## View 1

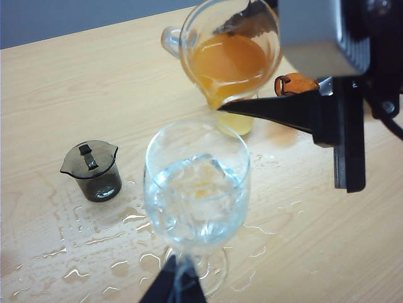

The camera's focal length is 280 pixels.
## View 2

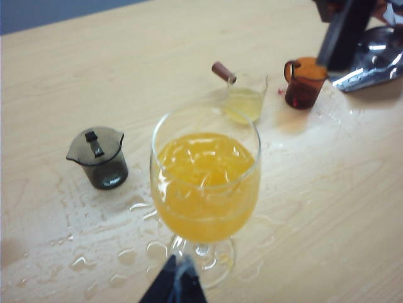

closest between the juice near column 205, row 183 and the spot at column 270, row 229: the juice near column 205, row 183
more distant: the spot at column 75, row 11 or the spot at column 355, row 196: the spot at column 75, row 11
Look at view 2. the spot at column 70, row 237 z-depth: 33.4 cm
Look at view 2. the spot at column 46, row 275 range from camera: 30.8 cm
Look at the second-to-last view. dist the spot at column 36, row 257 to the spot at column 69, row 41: 46.7 cm
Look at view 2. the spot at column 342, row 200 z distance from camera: 37.2 cm
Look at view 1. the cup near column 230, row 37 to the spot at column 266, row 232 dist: 25.1 cm
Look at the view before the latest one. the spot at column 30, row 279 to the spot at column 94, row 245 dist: 7.1 cm
